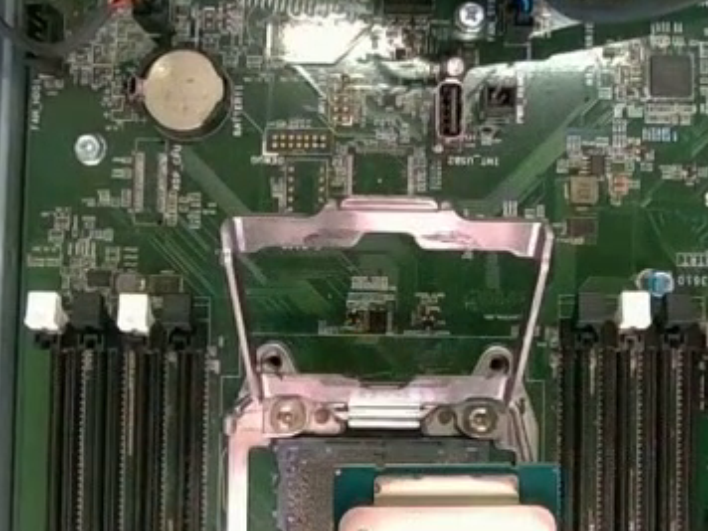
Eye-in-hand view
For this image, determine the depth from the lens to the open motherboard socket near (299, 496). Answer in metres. It's 0.19 m away.
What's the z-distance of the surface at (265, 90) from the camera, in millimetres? Roughly 200 mm from the viewpoint.
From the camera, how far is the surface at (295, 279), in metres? Its depth is about 0.20 m.
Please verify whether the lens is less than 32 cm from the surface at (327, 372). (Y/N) Y
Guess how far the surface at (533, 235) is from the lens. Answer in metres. The surface at (533, 235) sits about 0.14 m away.
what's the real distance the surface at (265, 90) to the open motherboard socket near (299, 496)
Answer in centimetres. Approximately 10 cm.
